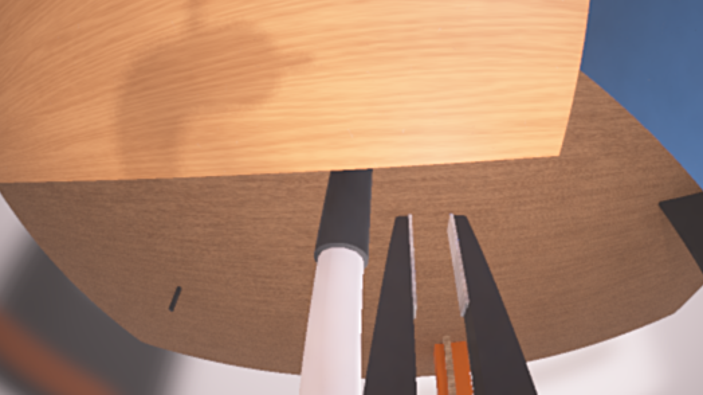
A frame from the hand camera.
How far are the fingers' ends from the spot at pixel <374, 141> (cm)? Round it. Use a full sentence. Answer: Measured from the fingertips, the spot at pixel <374, 141> is 26 centimetres away.
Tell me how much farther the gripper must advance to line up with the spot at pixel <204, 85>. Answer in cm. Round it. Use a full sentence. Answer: The spot at pixel <204, 85> lies ahead of the gripper tips, along the gripper axis, by 23 centimetres.
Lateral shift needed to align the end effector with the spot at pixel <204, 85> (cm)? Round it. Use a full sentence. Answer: Centering the tool tip on the spot at pixel <204, 85> calls for a sideways translation of 24 centimetres left.
